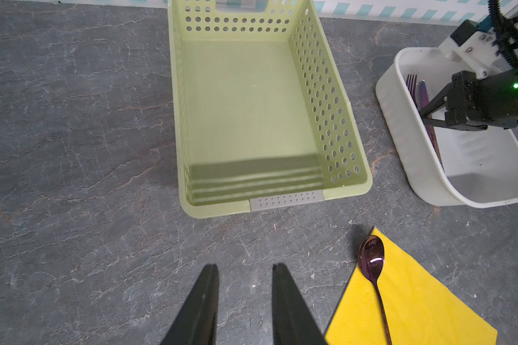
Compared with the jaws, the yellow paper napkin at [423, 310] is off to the right.
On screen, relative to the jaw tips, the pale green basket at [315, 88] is higher.
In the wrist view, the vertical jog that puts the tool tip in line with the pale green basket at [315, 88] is 13 mm up.
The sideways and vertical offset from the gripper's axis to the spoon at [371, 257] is 165 mm to the right and 157 mm down.
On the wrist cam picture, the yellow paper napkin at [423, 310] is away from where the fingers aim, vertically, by 218 mm down.
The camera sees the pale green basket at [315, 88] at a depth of 341 mm.
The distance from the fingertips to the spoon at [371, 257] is 265 mm.
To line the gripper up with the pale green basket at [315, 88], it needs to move 111 mm to the right.
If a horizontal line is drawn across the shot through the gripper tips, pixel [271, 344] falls below it.
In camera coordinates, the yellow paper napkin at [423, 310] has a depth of 291 mm.
